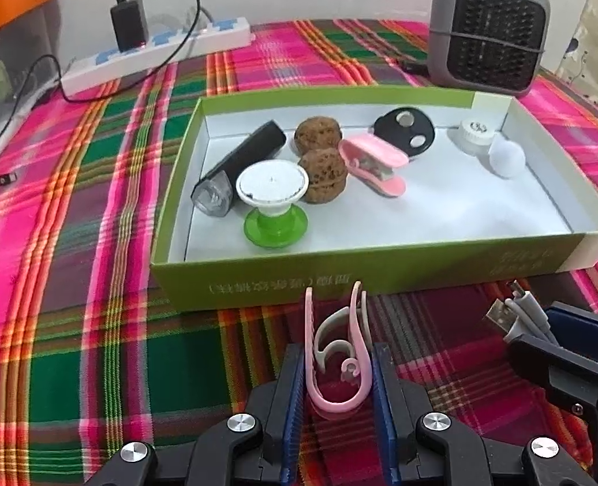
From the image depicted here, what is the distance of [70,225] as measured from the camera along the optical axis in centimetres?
20.5

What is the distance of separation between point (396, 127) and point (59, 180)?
259 mm

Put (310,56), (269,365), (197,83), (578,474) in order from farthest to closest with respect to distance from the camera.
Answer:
(310,56) → (197,83) → (269,365) → (578,474)

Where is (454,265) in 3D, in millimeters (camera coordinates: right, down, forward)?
(68, 9, 146)

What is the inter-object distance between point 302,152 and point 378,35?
33.2 cm

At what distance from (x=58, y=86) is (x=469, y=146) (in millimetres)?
527

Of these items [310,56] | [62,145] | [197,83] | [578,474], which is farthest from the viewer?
[310,56]

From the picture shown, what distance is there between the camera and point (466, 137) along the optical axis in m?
0.225

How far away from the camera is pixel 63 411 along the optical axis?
12.8 cm

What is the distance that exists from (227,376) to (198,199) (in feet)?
0.319

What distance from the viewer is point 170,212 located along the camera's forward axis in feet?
0.525

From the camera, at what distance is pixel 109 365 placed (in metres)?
0.144

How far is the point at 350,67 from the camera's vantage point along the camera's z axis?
0.334m

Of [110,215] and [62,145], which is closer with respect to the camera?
[110,215]

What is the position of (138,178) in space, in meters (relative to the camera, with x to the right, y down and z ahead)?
(-0.113, -0.046, 0.229)

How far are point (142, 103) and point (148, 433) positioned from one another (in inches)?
11.84

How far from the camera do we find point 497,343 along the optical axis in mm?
142

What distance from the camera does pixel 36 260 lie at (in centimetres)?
18.7

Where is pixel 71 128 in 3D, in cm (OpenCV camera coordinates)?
(-23.3, -11.8, 29.5)

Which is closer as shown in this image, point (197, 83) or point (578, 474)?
point (578, 474)

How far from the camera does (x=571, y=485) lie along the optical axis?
43 millimetres

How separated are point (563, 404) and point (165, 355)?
0.526ft
